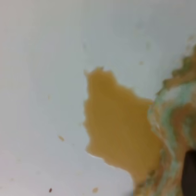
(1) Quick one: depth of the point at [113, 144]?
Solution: 17.0 centimeters
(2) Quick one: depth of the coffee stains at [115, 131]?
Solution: 17.0 centimeters
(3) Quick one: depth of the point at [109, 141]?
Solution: 17.1 centimeters
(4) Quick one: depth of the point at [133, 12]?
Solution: 16.9 centimeters
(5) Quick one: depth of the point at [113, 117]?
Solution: 17.1 centimeters
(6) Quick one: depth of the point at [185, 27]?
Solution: 16.2 centimeters
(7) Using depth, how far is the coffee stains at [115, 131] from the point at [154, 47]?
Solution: 6.2 centimeters
